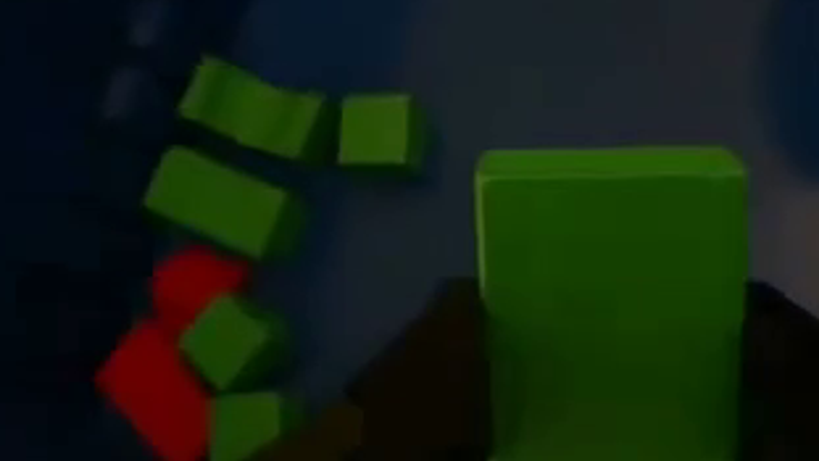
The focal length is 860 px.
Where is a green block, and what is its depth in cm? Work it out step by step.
Pixel: (211, 198)
Edge pixels: (155, 171), (293, 237)
Size in the image = √((293 - 155)² + (237 - 171)²) = 153 px
Real size ≈ 6.4 cm
Distance from the camera = focal length · real size / size in the image = 860 · 6.4 / 153 = 36.0 cm
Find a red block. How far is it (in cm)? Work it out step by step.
Pixel: (148, 383)
Edge pixels: (131, 425), (191, 373)
Size in the image = √((191 - 131)² + (425 - 373)²) = 79 px
Real size ≈ 3.3 cm
Distance from the camera = focal length · real size / size in the image = 860 · 3.3 / 79 = 35.9 cm
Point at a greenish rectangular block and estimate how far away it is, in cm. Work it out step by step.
Pixel: (248, 109)
Edge pixels: (189, 87), (323, 134)
Size in the image = √((323 - 189)² + (134 - 87)²) = 142 px
Real size ≈ 6.4 cm
Distance from the camera = focal length · real size / size in the image = 860 · 6.4 / 142 = 38.8 cm
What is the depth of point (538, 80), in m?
0.375
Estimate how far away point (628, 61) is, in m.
0.370
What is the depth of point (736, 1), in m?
0.368
